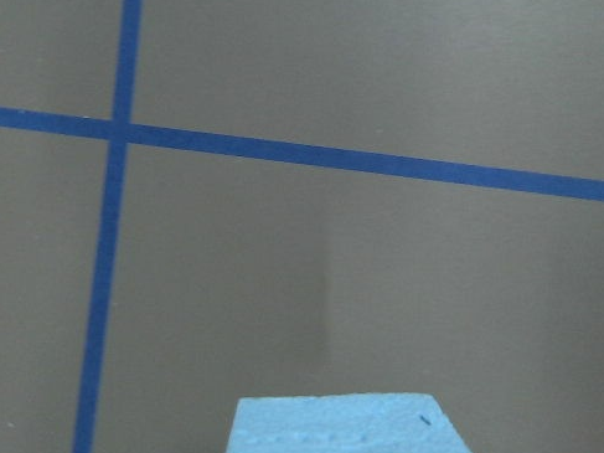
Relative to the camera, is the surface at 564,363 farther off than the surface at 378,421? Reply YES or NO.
YES.
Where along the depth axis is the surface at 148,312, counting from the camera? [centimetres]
29.0 cm.
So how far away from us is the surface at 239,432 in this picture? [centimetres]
14.8 cm.
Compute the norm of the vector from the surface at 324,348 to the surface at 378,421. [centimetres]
13.5 cm.
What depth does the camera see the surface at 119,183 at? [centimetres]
29.1 cm.
